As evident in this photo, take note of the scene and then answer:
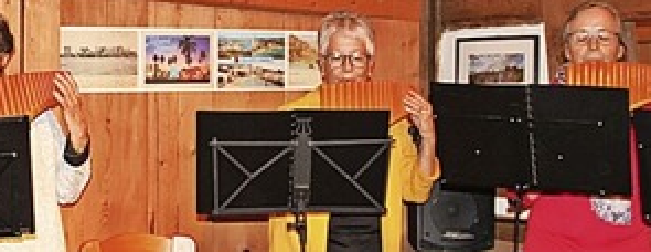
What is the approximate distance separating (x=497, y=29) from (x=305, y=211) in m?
1.98

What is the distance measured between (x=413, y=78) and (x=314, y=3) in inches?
26.5

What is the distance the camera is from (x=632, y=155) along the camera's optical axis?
377cm

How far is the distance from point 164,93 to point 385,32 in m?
1.14

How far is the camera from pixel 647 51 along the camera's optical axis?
5.47 metres

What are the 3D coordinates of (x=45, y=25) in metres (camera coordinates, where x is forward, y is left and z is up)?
(4.49, 1.07, 0.39)

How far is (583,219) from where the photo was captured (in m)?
3.89

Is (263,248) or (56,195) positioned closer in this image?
(56,195)

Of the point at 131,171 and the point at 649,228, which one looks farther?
the point at 131,171

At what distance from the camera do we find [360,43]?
4.08 meters

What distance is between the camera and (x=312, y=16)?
5282mm

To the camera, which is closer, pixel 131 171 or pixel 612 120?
pixel 612 120

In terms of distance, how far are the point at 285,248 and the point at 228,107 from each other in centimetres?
116

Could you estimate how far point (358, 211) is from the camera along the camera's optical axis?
149 inches

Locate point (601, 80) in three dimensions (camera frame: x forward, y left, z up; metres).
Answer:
(3.74, -0.85, 0.14)

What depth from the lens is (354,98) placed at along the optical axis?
389cm

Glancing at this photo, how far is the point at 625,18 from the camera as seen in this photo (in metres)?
4.85

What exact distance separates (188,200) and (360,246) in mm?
1175

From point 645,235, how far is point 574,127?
0.53 metres

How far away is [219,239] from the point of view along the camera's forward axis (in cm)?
507

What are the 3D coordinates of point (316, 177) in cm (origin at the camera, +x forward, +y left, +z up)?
(373, 3, -16)
